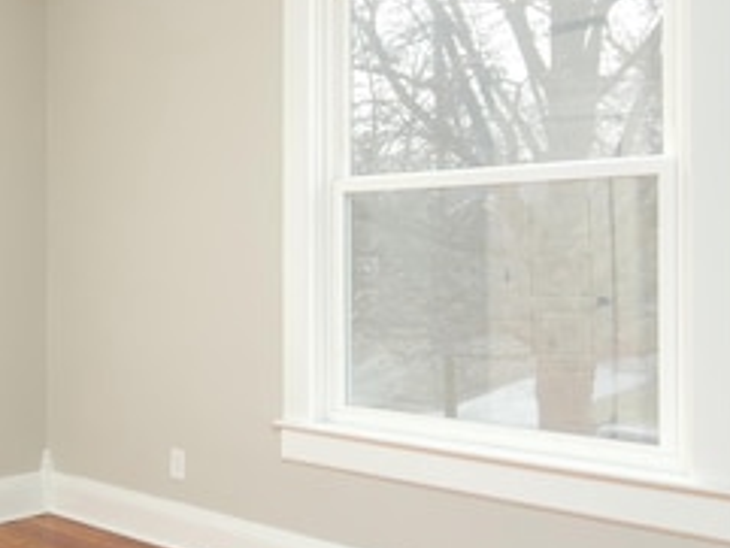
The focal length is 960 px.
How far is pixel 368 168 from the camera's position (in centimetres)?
378

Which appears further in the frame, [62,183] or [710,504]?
[62,183]

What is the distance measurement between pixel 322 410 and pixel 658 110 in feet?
5.21

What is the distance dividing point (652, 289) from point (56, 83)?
293 cm

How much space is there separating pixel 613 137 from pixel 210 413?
194 centimetres

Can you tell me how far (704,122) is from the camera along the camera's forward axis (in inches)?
119

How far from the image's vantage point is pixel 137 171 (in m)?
4.30

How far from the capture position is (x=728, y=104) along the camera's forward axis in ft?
9.79

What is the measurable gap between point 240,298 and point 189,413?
0.59 metres

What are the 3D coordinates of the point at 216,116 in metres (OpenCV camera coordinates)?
(-0.63, -0.67, 4.04)

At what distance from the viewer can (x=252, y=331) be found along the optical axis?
3.98 meters

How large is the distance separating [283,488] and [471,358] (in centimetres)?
93

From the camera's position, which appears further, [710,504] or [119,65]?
[119,65]

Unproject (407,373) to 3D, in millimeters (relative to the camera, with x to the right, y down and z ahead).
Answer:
(127, 362, 3711)

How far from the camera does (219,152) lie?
13.2 feet

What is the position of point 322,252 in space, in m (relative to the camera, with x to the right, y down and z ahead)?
(-0.18, -0.09, 3.81)

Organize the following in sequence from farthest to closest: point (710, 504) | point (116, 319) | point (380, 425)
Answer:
point (116, 319), point (380, 425), point (710, 504)

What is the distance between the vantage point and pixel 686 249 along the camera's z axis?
312 centimetres

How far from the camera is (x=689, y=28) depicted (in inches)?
121

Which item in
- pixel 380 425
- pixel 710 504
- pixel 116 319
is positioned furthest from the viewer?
pixel 116 319

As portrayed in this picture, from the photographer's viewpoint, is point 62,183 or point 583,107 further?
point 62,183

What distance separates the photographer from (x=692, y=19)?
9.95ft

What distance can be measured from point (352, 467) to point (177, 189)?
55.7 inches
